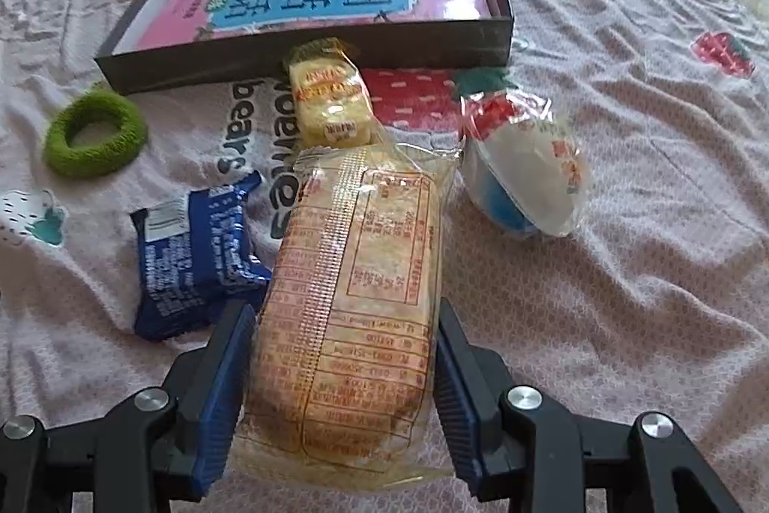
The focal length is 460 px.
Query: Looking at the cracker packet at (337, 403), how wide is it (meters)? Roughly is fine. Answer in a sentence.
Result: A grasp on the cracker packet at (337, 403) requires a jaw opening of about 0.04 m.
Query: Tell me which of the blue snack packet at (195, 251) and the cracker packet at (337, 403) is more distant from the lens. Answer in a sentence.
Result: Comparing the blue snack packet at (195, 251) with the cracker packet at (337, 403), the object at greater depth is the blue snack packet.
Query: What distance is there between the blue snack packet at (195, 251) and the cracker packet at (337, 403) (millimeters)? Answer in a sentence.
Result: The cracker packet at (337, 403) lies at a distance from the blue snack packet at (195, 251) of about 114 mm.
